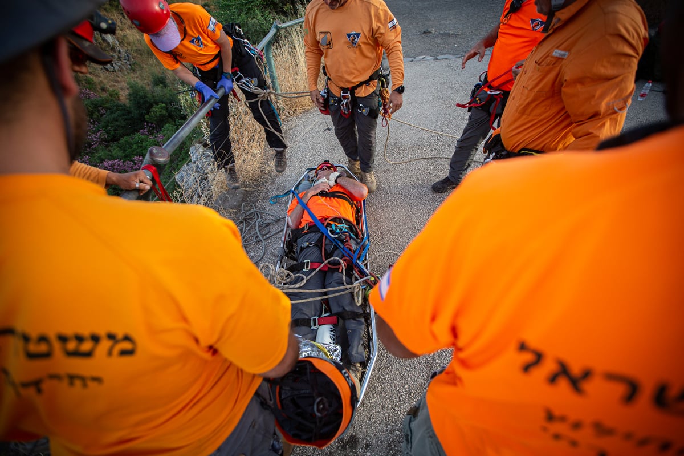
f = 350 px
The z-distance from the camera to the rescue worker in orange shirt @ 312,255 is 219 cm.
